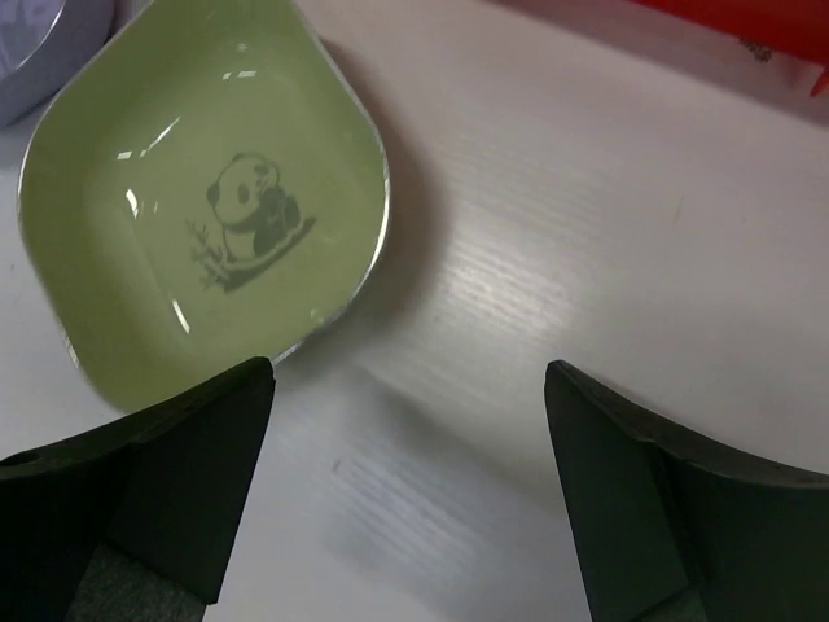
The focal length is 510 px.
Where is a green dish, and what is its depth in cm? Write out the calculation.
Location: (205, 174)
Endpoints: (47, 293), (351, 90)
Size in the image = sqrt((351 - 47)^2 + (293 - 90)^2) = 366 px
True size: about 14.2 cm
Depth = focal length * true size / size in the image = 510 * 14.2 / 366 = 19.8 cm
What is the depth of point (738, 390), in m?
0.153
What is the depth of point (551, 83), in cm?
17.6
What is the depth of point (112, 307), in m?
0.212
